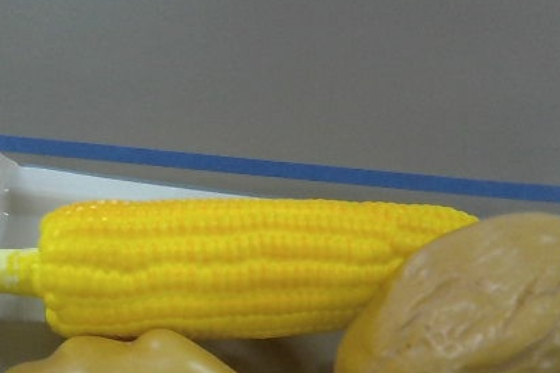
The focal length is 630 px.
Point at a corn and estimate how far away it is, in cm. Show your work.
Location: (223, 266)
Opposite edges: (209, 199), (212, 337)
Size in pixels = sqrt((212 - 209)^2 + (337 - 199)^2) = 138 px
Physical size ≈ 4.4 cm
Depth = focal length * physical size / size in pixels = 630 * 4.4 / 138 = 20.1 cm
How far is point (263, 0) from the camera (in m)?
0.360
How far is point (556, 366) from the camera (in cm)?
16.5
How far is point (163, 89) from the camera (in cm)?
31.5
